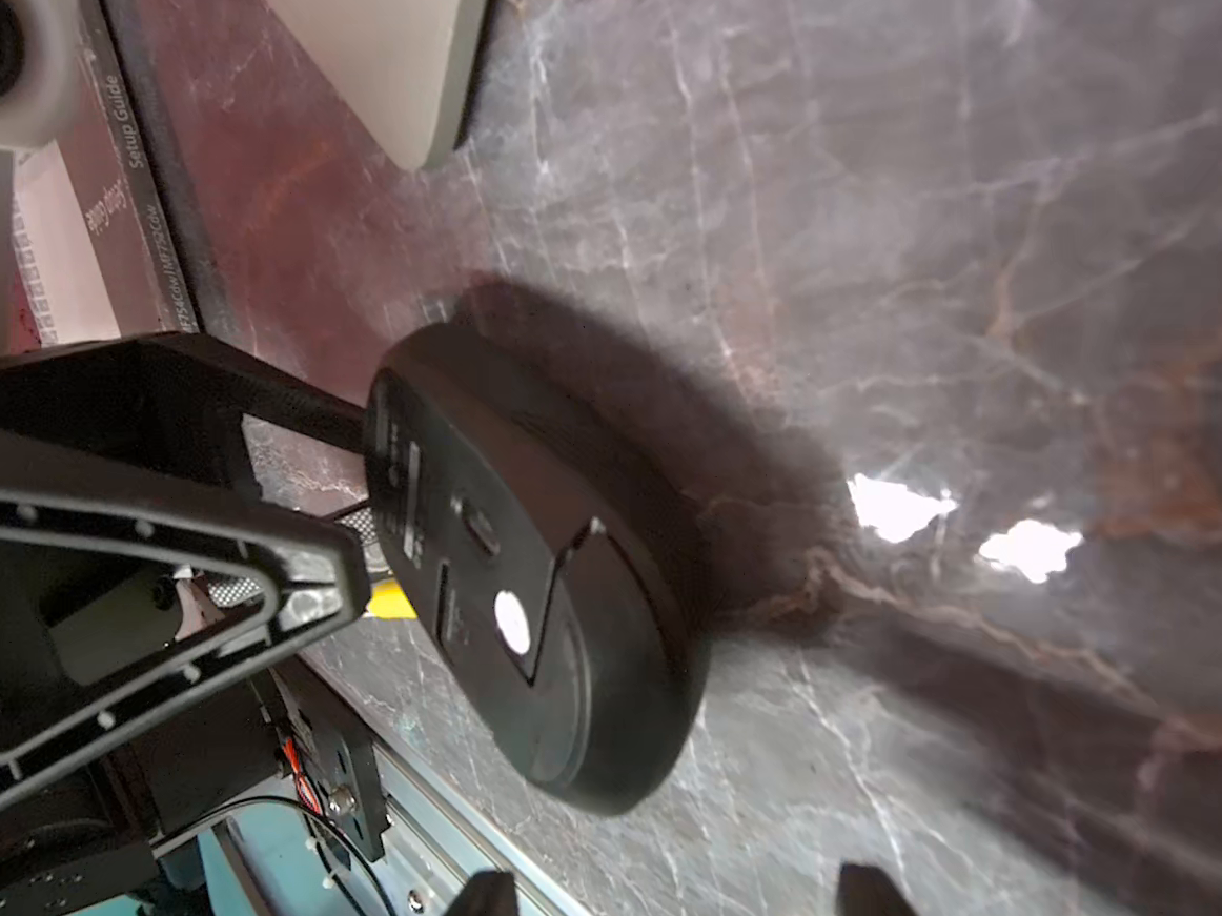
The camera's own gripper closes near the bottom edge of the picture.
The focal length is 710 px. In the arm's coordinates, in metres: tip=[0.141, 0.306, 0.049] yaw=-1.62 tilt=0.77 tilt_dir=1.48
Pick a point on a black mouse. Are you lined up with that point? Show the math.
Black mouse: pixel (546, 568)
Where the gripper would land if lowered vertically: (831, 749)
Error right in the picture ≈ -0.033 m
Error up in the picture ≈ 0.033 m
Picture right, in the arm's axes = (cos(yaw), sin(yaw)) = (cos(-1.62), sin(-1.62)) = (-0.049, -0.999)
Picture up, in the arm's axes = (-sin(yaw), cos(yaw)) = (0.999, -0.049)
Move = error right · picture right + error up · picture up = -0.033 · (-0.049, -0.999) + 0.033 · (0.999, -0.049) = (0.035, 0.031) m
Target = tip + move = (0.141, 0.306) + (0.035, 0.031) = (0.176, 0.337) m
Distance to move = √(0.035² + 0.031²) = 0.047 m
Lined up (within 0.02 m)? 0.047 ≥ 0.02, so no
